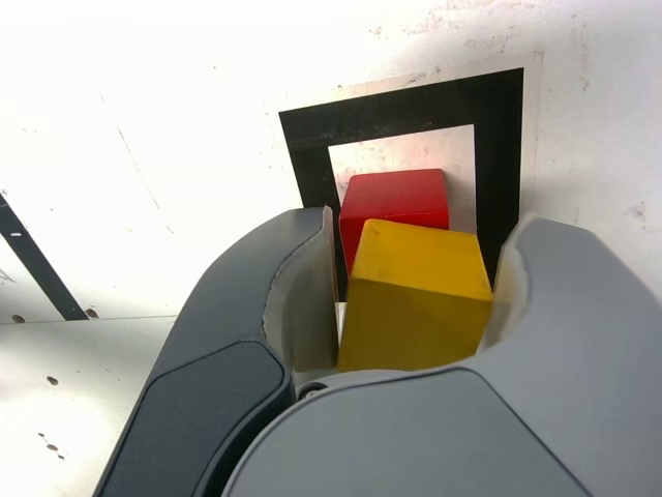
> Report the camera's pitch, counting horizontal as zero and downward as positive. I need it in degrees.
55 degrees
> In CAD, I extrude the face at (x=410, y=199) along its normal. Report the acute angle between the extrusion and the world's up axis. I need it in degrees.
89 degrees
